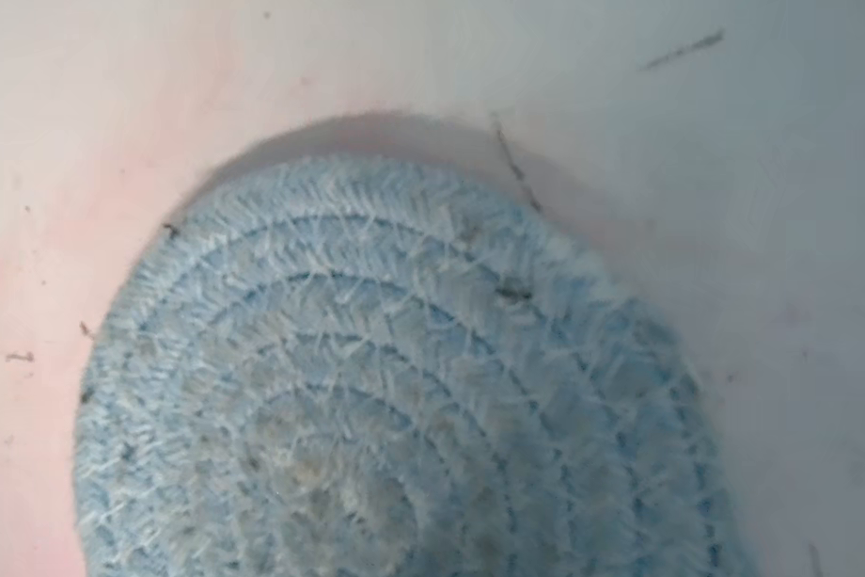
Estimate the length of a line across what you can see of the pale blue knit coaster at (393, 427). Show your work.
Actual size ~ 10.4 cm
Edges: (75, 482), (729, 508)
Size in pixels = sqrt((729 - 75)**2 + (508 - 482)**2) = 655 px
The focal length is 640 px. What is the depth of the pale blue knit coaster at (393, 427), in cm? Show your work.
Distance from the camera = focal length * actual size / size in pixels = 640 * 10.4 / 655 = 10.2 cm
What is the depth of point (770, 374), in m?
0.083
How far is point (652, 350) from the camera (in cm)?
8.3
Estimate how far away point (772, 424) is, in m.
0.083
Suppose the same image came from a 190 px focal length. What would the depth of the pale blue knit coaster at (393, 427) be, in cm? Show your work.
Distance from the camera = focal length * actual size / size in pixels = 190 * 10.4 / 655 = 3.0 cm
